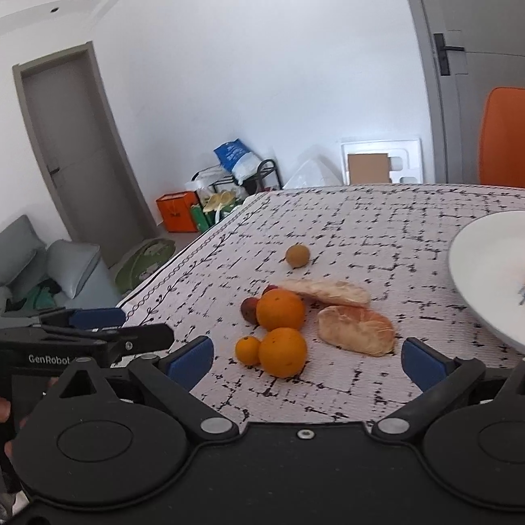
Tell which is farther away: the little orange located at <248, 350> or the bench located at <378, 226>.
Probably the bench.

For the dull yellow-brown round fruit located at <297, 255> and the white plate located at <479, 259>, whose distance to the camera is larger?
Probably the dull yellow-brown round fruit.

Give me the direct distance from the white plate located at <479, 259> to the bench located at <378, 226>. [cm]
Roughly 14.6 centimeters in a straight line.

